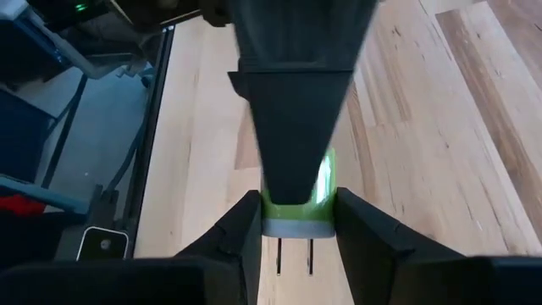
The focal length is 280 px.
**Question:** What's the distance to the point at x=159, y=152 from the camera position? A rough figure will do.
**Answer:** 0.30 m

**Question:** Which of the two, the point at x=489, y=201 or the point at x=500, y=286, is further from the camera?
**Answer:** the point at x=489, y=201

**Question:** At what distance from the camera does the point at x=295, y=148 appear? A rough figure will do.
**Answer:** 0.08 m

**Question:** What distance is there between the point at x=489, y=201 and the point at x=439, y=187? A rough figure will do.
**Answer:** 0.03 m

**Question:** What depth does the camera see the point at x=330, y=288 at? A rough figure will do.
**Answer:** 0.20 m

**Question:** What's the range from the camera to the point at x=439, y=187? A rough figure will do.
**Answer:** 0.20 m

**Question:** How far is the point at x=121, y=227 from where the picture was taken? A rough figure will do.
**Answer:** 0.26 m

